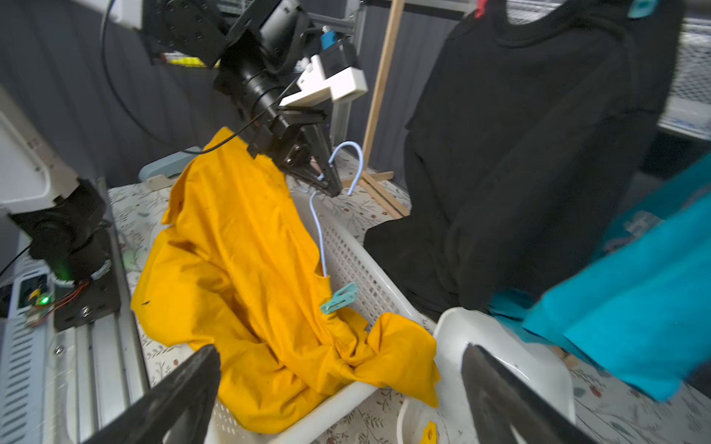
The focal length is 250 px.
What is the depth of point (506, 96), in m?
0.333
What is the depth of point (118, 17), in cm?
24.0
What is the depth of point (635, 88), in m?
0.202
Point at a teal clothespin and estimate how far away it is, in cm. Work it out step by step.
Pixel: (344, 296)
Opposite edges: (321, 311), (358, 288)
Span in pixels = √((358 − 321)² + (311 − 288)²) = 44 px
Physical span ≈ 5.5 cm
Distance = focal length × physical span / span in pixels = 250 × 5.5 / 44 = 31.2 cm
